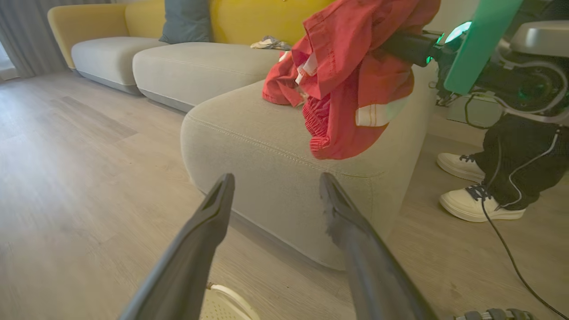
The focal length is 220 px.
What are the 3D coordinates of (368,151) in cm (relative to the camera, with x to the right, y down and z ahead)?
(15.6, -0.5, 39.6)

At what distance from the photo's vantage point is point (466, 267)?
0.57 m

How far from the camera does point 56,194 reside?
2.582 feet

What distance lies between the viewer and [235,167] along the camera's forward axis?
0.49 metres

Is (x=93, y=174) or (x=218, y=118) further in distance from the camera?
(x=93, y=174)

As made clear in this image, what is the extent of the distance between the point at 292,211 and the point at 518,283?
657 millimetres

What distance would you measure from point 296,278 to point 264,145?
358mm

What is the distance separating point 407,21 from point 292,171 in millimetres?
277

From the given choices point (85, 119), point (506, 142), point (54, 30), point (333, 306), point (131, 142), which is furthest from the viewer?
point (54, 30)

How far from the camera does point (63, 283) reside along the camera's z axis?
1.719 feet

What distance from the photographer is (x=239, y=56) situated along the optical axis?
1.07 metres

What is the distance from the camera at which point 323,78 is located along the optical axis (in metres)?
0.19

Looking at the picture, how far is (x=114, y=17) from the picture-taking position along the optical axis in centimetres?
211.1

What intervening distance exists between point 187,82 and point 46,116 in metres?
1.10

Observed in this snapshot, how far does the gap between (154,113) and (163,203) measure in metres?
0.89

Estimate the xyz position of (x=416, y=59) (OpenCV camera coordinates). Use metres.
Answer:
(0.120, -0.085, 0.192)

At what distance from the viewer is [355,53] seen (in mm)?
176

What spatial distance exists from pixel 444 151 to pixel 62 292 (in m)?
1.50

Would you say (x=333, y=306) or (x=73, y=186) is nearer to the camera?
(x=333, y=306)

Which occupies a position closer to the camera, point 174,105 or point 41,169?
point 41,169

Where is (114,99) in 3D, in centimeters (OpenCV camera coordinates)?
(-128.4, -41.7, 162.9)

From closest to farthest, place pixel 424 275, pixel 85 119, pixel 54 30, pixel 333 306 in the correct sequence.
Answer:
pixel 333 306, pixel 424 275, pixel 85 119, pixel 54 30

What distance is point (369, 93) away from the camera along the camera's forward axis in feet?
0.68
